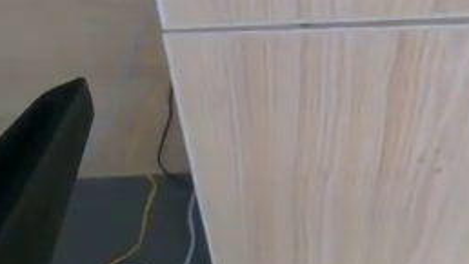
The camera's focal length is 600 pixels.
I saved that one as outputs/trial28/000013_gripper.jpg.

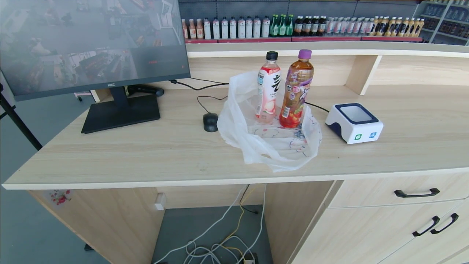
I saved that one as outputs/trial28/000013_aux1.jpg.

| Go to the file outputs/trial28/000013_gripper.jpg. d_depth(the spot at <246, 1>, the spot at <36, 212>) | 309 millimeters |
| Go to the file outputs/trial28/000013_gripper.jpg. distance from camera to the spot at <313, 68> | 462 millimeters |
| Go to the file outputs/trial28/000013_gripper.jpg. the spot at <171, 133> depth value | 1246 millimeters |
